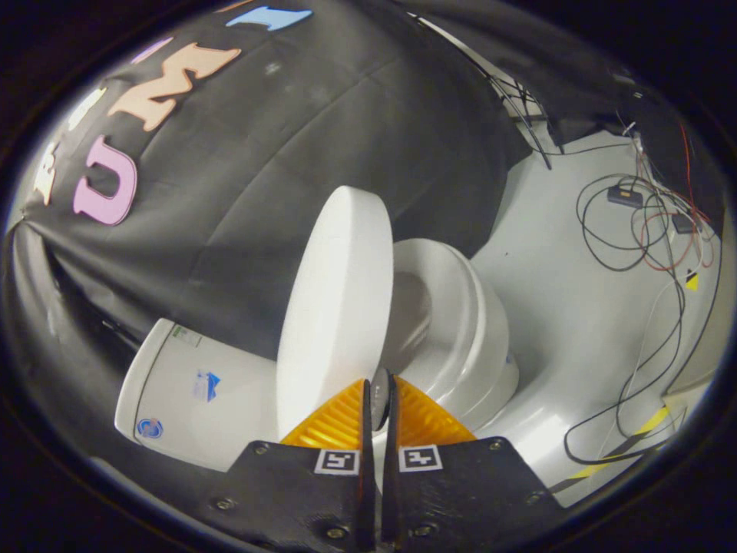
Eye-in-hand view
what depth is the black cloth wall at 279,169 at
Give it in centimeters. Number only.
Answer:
57.1
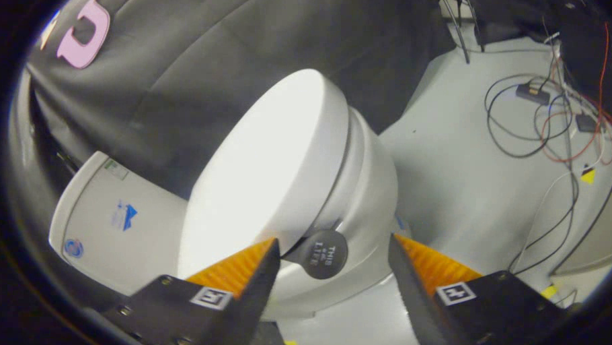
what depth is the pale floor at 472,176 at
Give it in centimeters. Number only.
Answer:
44.9
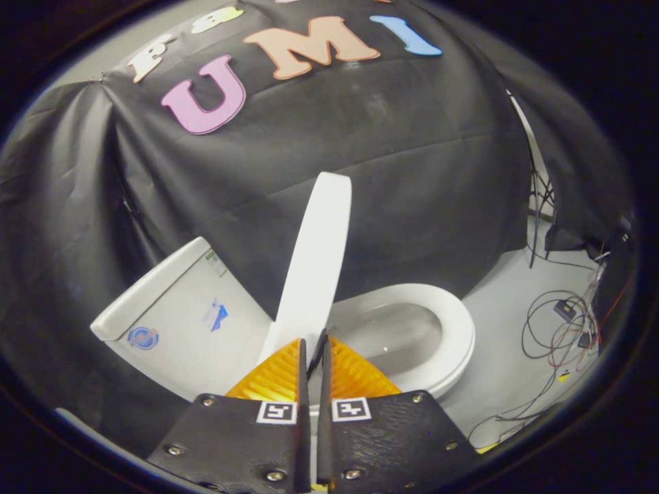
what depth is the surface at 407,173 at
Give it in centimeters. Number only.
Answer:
64.5
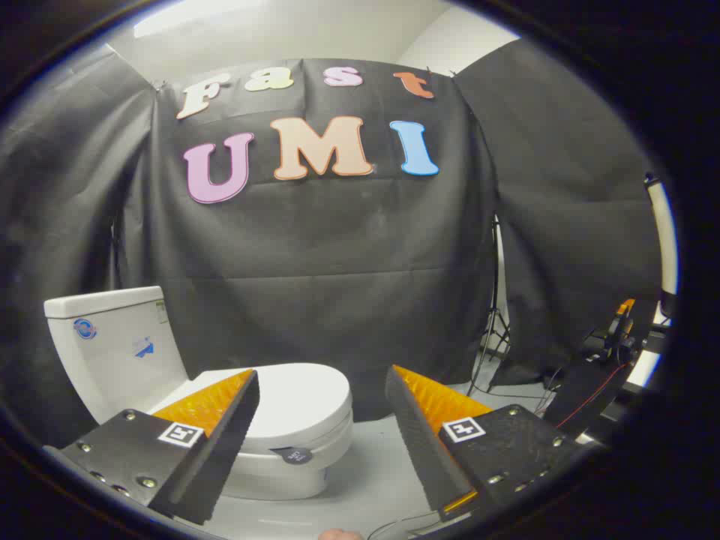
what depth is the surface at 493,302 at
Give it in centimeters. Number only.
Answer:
102.9
